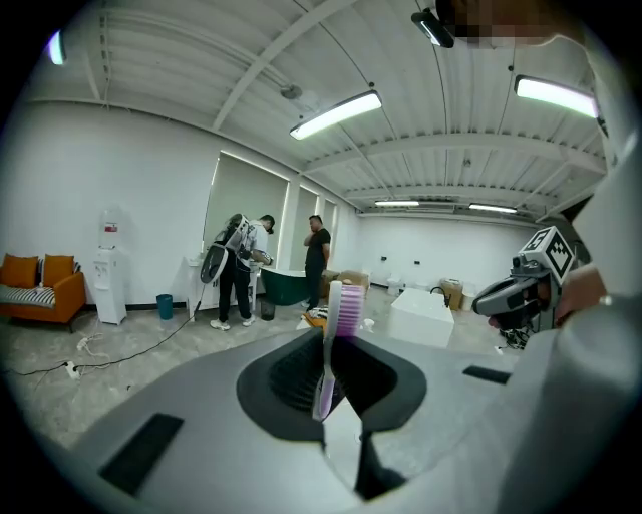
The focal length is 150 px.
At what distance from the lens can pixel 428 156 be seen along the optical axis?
1.916 meters

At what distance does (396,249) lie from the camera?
4.738 meters

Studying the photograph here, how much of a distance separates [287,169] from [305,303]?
2.770 m

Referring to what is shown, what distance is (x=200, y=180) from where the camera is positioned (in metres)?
1.730

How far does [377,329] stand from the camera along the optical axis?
2170 millimetres

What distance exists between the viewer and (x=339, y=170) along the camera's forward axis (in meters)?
3.020

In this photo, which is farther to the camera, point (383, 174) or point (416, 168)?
point (383, 174)

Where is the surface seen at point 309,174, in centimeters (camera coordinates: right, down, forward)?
(-31.8, -176.0, 303.5)

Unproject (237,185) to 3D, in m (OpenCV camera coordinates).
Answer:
(-1.490, -1.206, 2.252)

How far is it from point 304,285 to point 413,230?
12.800 ft

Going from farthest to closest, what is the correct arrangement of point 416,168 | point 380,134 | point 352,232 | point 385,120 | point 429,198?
1. point 352,232
2. point 429,198
3. point 416,168
4. point 380,134
5. point 385,120

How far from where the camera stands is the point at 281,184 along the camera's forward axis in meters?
2.949

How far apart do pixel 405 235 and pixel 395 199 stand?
1329 millimetres

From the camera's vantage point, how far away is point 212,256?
4.697 feet

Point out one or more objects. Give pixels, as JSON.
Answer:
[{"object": "toothbrush", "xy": [336, 337]}]

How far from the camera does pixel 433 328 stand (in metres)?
1.295

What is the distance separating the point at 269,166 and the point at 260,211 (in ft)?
2.991

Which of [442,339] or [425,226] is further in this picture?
[425,226]
